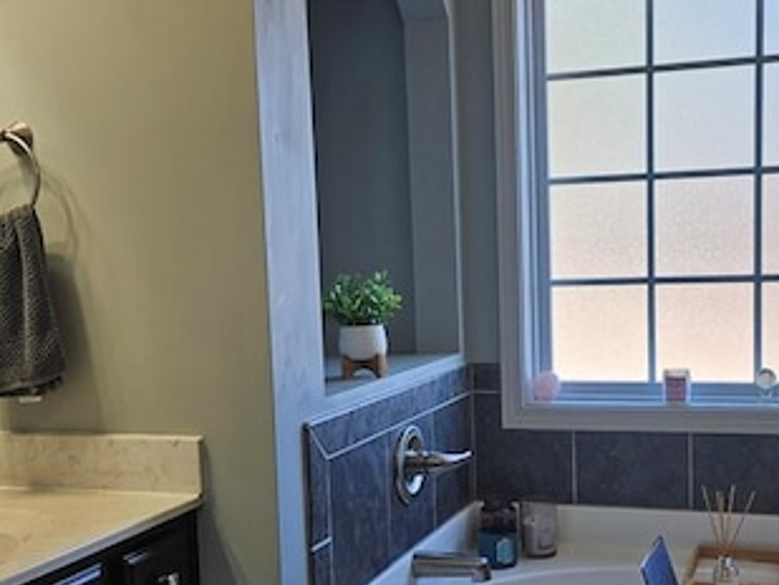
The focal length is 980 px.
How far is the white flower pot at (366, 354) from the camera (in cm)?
232.8
